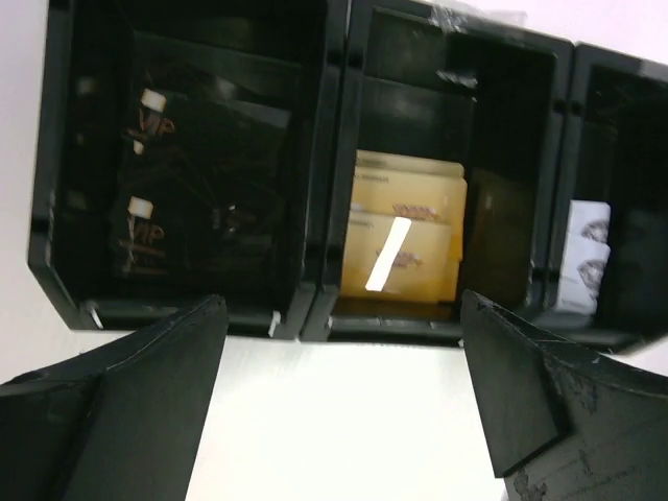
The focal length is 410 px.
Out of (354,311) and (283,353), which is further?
(283,353)

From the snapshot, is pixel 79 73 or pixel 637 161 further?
pixel 637 161

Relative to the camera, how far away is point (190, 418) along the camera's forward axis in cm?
11.5

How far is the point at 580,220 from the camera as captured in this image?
29.2cm

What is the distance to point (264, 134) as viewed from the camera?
249 mm

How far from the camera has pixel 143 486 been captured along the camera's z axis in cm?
8.9

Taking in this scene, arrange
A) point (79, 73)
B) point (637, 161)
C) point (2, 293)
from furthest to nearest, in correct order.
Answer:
point (637, 161)
point (2, 293)
point (79, 73)

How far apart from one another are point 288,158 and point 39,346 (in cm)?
18.3

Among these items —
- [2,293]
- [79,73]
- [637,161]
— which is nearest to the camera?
[79,73]

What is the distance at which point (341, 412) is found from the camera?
0.913 ft

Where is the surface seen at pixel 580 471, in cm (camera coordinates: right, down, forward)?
(4.4, 4.0, 7.3)

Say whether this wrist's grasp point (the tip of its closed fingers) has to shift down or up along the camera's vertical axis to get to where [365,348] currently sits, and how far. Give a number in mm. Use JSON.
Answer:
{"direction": "down", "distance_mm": 47}

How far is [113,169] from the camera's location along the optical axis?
8.70 inches

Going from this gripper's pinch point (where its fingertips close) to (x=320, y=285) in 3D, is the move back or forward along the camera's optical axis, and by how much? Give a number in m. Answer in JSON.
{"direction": "forward", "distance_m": 0.041}

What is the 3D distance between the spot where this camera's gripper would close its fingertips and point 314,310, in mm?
60

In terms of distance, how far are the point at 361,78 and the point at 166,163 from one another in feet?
0.403

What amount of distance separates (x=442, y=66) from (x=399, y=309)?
14.6cm

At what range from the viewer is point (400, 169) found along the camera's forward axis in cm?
26.6

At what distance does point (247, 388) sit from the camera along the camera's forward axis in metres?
0.263

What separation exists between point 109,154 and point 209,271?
0.082 m

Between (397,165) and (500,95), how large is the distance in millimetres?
76

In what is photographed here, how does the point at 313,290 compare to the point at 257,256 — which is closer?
the point at 313,290

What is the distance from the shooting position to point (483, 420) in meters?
0.124

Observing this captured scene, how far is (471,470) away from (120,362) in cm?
29.8

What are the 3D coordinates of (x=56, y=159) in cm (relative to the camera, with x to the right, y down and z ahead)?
(-11.4, -3.7, 16.3)

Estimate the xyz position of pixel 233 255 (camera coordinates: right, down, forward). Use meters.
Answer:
(-0.063, 0.002, 0.243)

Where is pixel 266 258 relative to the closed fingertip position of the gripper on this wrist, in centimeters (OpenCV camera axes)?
(-4.5, -1.5, 9.9)
